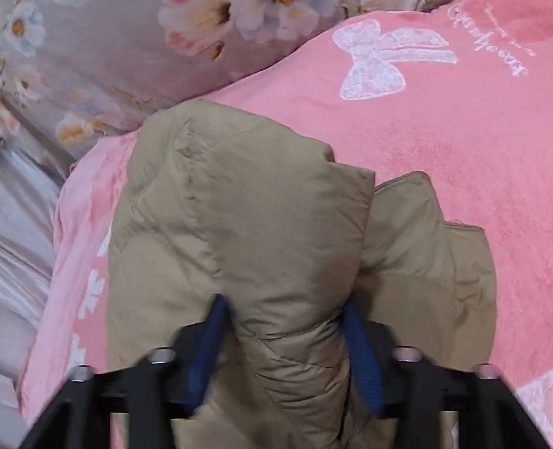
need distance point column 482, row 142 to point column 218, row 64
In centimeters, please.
The distance is about 58.3 centimeters.
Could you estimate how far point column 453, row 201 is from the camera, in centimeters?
I'd say 25.5 centimeters.
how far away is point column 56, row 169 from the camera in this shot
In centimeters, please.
It's about 77.7 centimeters away.
